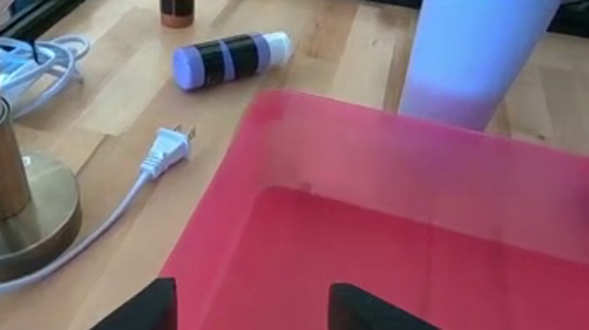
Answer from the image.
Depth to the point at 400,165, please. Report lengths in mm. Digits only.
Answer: 338
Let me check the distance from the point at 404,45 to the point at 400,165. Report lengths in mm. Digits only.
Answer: 241
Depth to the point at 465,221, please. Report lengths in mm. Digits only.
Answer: 351
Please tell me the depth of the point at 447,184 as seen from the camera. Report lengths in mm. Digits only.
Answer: 340
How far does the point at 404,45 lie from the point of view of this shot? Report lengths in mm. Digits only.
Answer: 548
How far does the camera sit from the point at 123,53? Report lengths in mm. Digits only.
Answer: 472
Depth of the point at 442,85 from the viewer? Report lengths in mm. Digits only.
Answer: 385
